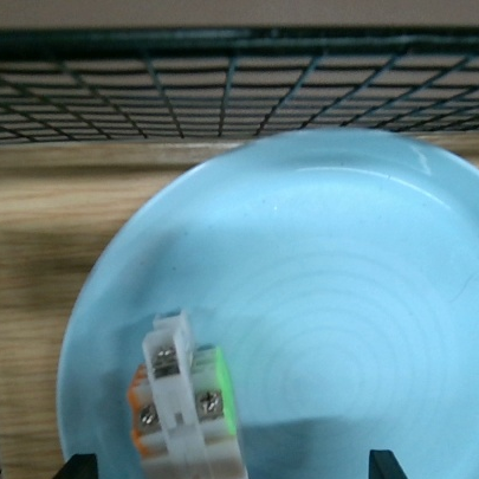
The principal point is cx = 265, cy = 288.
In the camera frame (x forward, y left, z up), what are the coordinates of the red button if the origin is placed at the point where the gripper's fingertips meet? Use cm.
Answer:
-2.5, 1.4, 1.8
